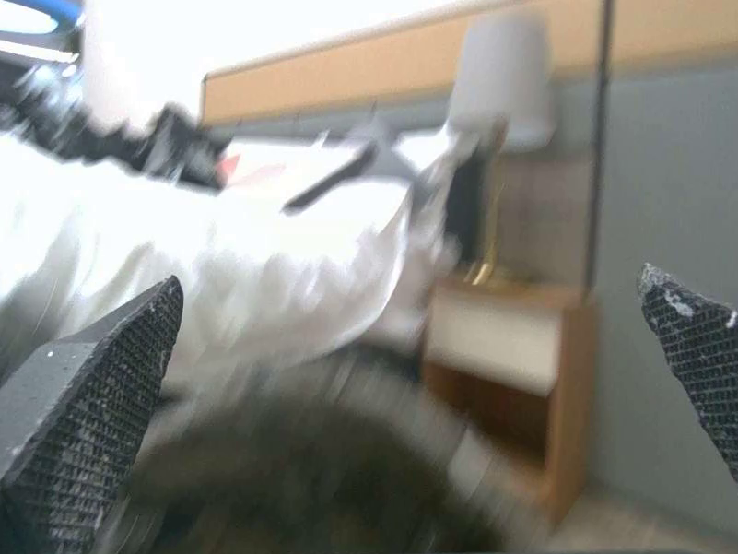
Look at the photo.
[request] What distance is the spot at (493, 123) from the camera at?
(A) 218.1cm
(B) 60.4cm
(C) 114.8cm
[reply] C
[request] What's the z-distance of the spot at (528, 130) from the camera?
(A) 54.5cm
(B) 113.7cm
[reply] B
[request] In this picture, how far from the camera is the spot at (602, 271)?
(A) 124.0cm
(B) 216.8cm
(C) 70.9cm
[reply] A
[request] Identify whichever of the spot at (311, 288) and the spot at (651, 128) lies farther from the camera.
(A) the spot at (651, 128)
(B) the spot at (311, 288)
[reply] A
[request] How far from the camera would you say the spot at (650, 184) is?
(A) 116.0cm
(B) 219.8cm
[reply] A
[request] Is the spot at (724, 6) more than 72cm from where the picture was taken?
(A) Yes
(B) No
[reply] A
